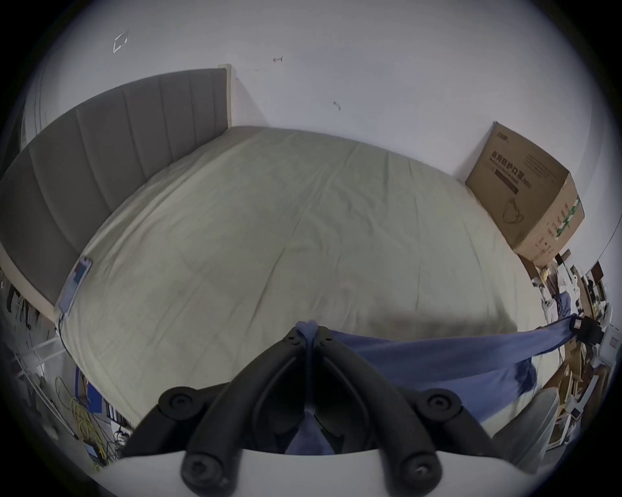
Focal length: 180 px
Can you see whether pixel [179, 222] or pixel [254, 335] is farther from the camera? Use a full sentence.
Given pixel [179, 222] and pixel [254, 335], the farther one from the lens is pixel [179, 222].

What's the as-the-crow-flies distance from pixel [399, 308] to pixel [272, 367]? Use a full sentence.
The Euclidean distance from pixel [399, 308] to pixel [272, 367] measures 26.6 centimeters.

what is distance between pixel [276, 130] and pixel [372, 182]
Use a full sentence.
The direct distance between pixel [276, 130] and pixel [372, 182] works out to 59.5 centimeters.

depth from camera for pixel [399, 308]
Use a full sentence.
In camera coordinates, pixel [399, 308] has a depth of 27.3 centimeters.

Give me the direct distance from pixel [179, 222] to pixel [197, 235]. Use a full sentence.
As the crow flies, pixel [179, 222] to pixel [197, 235] is 6.8 centimeters.

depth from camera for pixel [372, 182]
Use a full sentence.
The distance between the lens and pixel [372, 182] is 53.9 centimeters.

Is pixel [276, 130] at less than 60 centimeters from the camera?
No

